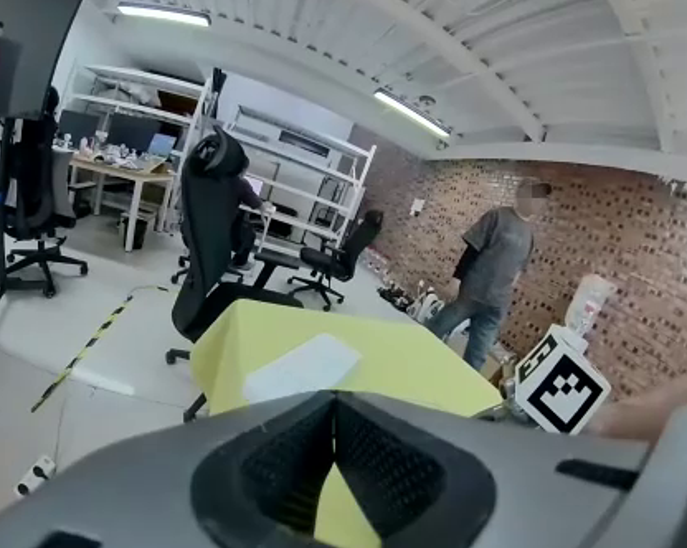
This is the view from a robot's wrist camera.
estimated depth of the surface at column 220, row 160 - 67.3cm
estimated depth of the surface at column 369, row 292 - 353.0cm
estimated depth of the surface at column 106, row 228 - 202.6cm
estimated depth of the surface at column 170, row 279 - 177.8cm
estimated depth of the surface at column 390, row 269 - 450.8cm
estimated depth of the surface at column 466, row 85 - 226.3cm
